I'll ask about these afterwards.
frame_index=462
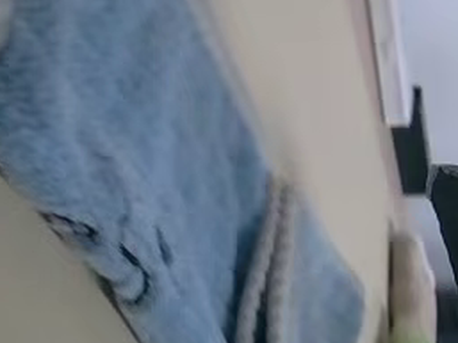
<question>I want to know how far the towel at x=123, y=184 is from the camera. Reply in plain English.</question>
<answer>I'd say 16.4 centimetres.</answer>
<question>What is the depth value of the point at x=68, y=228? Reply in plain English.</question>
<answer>Around 14.8 centimetres.</answer>
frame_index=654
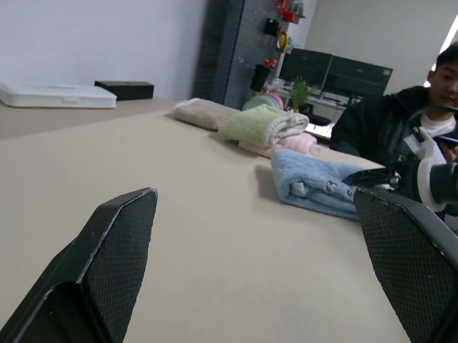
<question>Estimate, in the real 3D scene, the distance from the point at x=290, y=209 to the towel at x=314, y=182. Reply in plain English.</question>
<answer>My estimate is 4.6 centimetres.</answer>
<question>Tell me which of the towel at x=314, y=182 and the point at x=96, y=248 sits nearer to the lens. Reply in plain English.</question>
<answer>It looks like the point at x=96, y=248 is nearer.</answer>
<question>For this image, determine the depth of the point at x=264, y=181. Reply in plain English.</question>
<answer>41.2 centimetres, roughly.</answer>
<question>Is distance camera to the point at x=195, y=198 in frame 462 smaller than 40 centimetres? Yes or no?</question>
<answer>yes</answer>
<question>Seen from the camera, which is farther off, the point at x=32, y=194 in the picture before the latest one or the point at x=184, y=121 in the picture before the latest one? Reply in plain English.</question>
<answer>The point at x=184, y=121 in the picture before the latest one, I'd say.</answer>
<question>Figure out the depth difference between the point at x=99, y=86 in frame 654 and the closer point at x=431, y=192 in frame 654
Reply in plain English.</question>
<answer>About 33.7 centimetres.</answer>
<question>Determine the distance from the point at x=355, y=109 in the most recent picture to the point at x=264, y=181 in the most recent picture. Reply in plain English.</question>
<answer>They're about 89.3 centimetres apart.</answer>
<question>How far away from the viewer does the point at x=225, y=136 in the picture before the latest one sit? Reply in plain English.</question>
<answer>Somewhere near 25.0 centimetres.</answer>
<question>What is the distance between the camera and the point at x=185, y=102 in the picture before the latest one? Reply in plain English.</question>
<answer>Looks like 21.2 centimetres.</answer>
